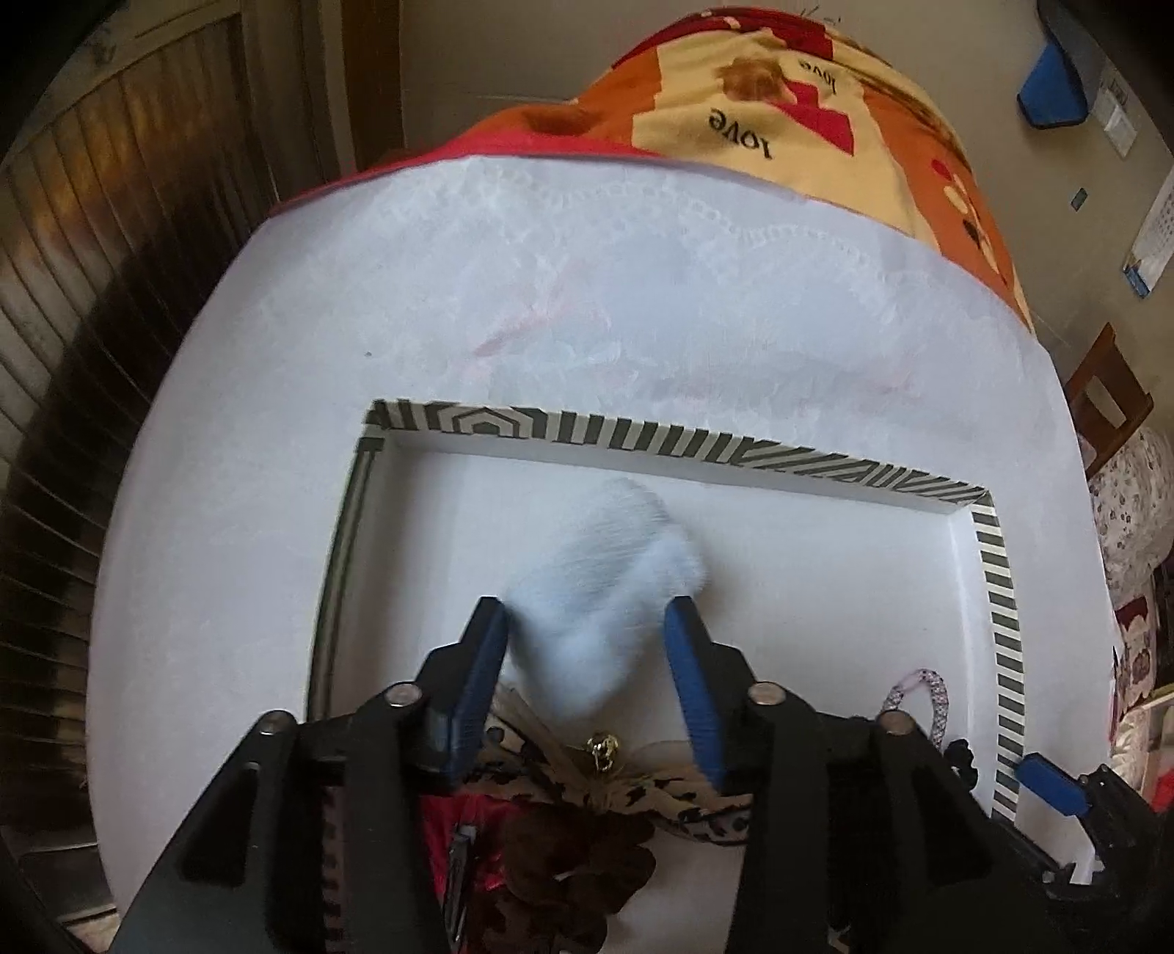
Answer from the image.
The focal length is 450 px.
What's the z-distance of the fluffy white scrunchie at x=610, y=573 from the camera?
roughly 13 centimeters
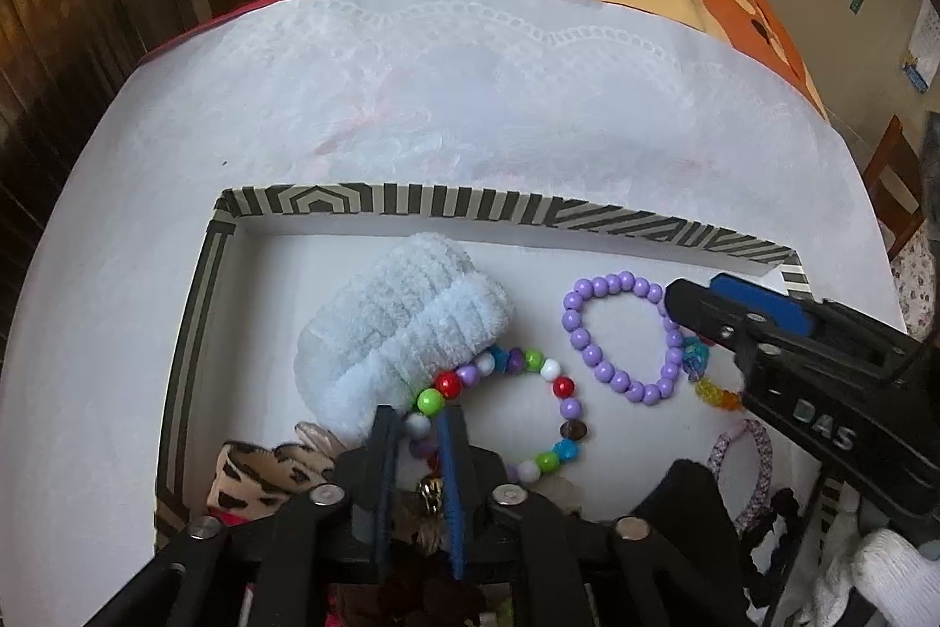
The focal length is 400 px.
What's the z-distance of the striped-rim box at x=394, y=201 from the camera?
roughly 16 centimeters
